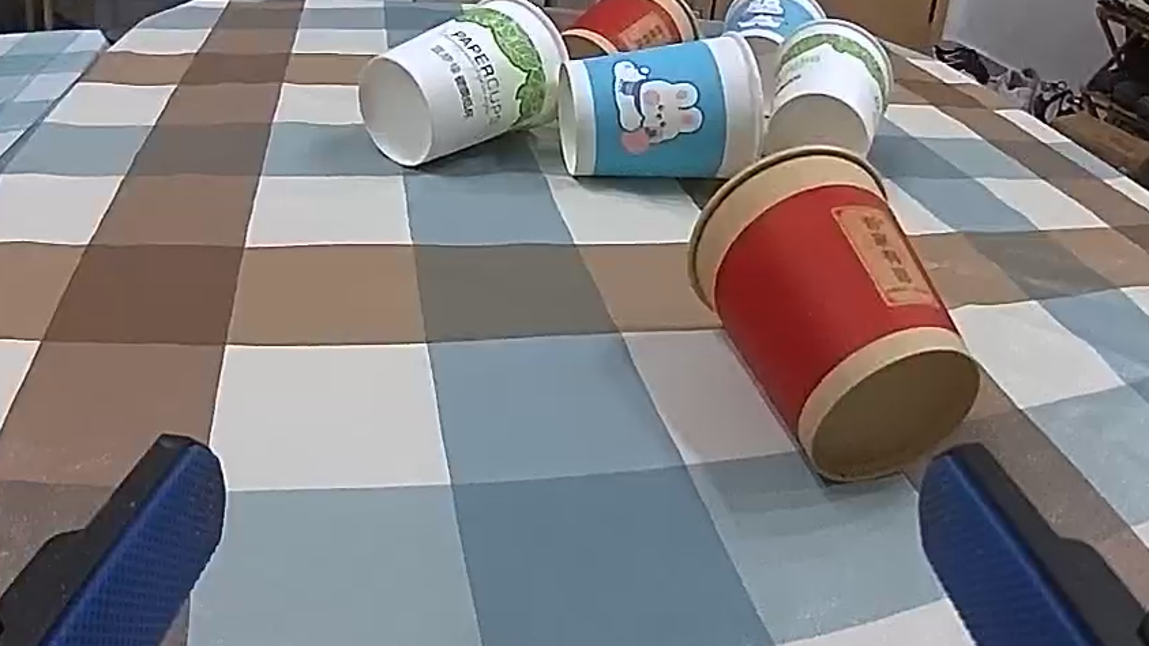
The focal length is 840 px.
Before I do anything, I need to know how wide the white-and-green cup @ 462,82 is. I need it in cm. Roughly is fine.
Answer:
7
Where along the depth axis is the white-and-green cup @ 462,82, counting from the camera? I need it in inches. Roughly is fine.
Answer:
18
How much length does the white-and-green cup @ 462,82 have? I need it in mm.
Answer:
125
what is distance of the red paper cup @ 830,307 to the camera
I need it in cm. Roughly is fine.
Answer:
27
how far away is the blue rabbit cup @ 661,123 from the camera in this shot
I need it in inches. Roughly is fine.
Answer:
18
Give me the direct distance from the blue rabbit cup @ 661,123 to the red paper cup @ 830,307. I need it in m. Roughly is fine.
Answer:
0.20
